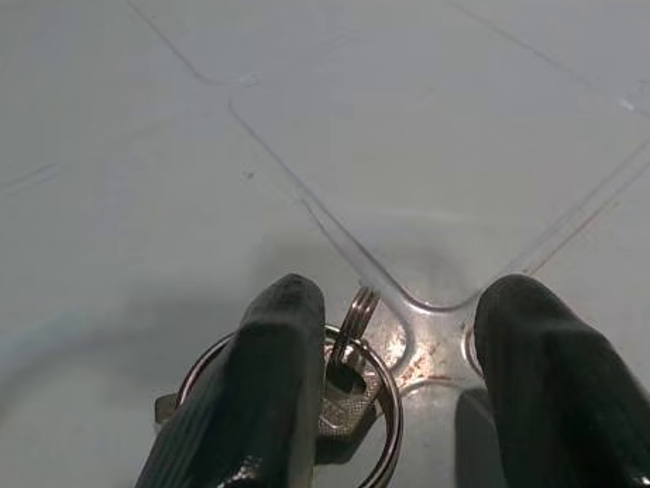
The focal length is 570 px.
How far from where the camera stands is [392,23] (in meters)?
0.221

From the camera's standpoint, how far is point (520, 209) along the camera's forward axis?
0.483 ft

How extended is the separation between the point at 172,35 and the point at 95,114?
53mm

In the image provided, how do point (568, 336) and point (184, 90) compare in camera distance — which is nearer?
point (568, 336)

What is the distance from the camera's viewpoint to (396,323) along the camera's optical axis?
122mm

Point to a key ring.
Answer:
(350, 423)

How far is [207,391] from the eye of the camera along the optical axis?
7.0 centimetres

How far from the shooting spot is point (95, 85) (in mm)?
190

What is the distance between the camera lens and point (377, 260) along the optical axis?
135mm

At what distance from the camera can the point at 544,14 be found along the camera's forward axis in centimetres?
22.7

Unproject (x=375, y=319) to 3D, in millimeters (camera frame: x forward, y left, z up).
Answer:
(124, -11, -16)

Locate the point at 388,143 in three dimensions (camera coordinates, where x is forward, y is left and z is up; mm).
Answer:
(167, -18, 29)

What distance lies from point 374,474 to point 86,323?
2.67 inches

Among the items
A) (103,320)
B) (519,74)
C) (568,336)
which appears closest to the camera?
(568,336)

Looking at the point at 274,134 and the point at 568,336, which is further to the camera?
the point at 274,134

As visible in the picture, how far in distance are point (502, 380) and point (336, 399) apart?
1.29 inches

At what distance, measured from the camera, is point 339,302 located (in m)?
0.126
